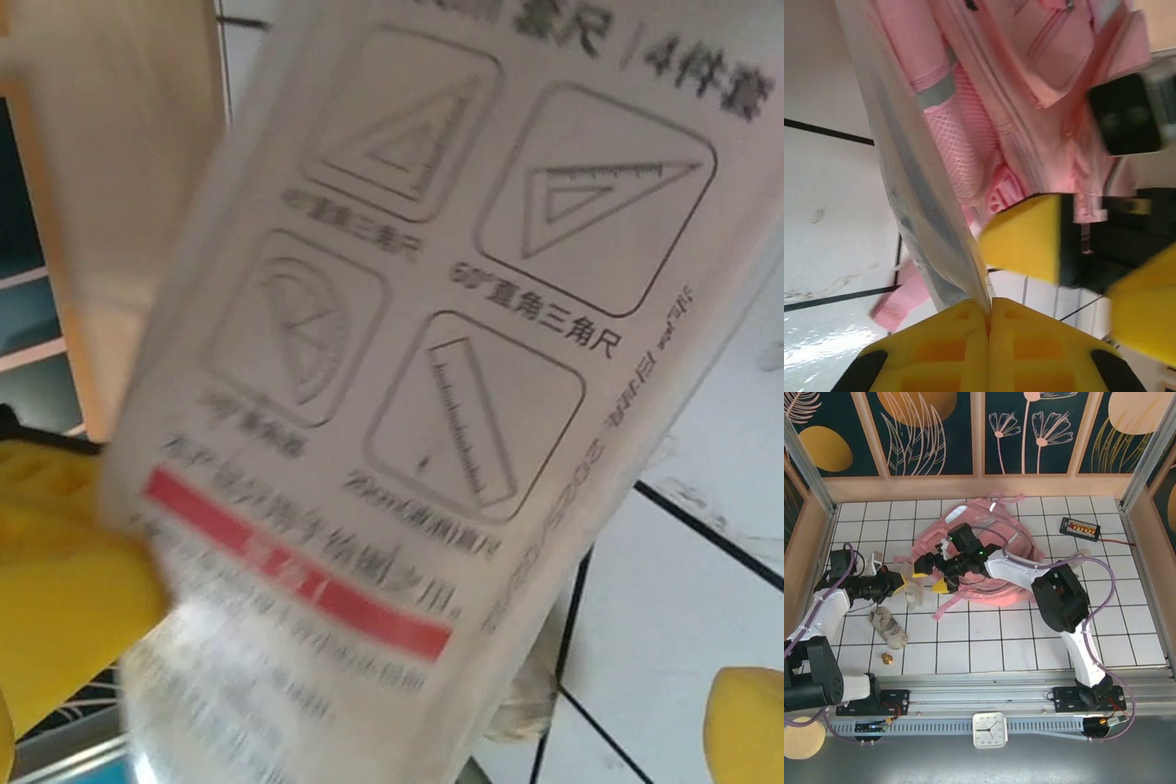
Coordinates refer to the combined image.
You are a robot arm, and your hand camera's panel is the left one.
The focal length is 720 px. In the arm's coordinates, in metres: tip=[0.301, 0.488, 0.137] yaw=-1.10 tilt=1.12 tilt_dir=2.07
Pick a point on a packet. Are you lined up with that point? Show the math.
Packet: at (466, 307)
Where the gripper would land if lowered straight down: (512, 645)
Offset right in the picture ≈ -0.019 m
Offset up in the picture ≈ 0.044 m
Picture right, in the arm's axes = (cos(yaw), sin(yaw)) = (cos(-1.10), sin(-1.10)) = (0.454, -0.891)
Picture up, in the arm's axes = (-sin(yaw), cos(yaw)) = (0.891, 0.454)
Move = offset right · picture right + offset up · picture up = -0.019 · (0.454, -0.891) + 0.044 · (0.891, 0.454) = (0.031, 0.037) m
Goal = tip + move = (0.301, 0.488) + (0.031, 0.037) = (0.332, 0.525) m
Distance to move = √(0.031² + 0.037²) = 0.048 m
Lined up (within 0.02 m)? 0.048 ≥ 0.02, so no
